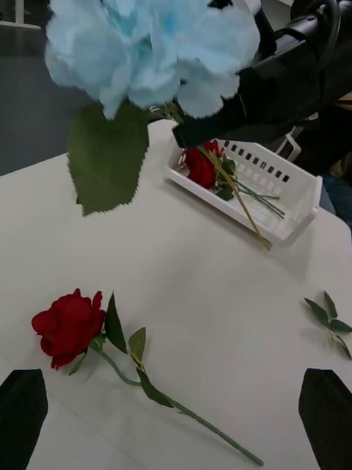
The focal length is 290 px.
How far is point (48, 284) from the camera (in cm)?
40.7
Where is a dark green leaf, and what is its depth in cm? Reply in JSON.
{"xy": [146, 384], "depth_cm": 32.8}
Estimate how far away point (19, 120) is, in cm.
212.6
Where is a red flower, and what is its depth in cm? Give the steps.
Pixel: (69, 327)
Edge pixels: (40, 343), (100, 310)
Size in the image = sqrt((100 - 40)^2 + (343 - 310)^2) = 68 px
True size ≈ 7.8 cm
Distance from the camera = focal length * true size / size in the image = 290 * 7.8 / 68 = 33.3 cm
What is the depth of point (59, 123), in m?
2.295
